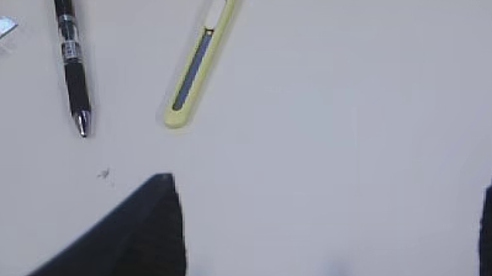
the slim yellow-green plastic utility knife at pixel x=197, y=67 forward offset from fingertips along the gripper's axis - 264 millimetres.
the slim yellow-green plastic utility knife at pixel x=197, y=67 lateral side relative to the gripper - Left.
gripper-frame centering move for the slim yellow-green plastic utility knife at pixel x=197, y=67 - Left 82 millimetres / down 94 millimetres.
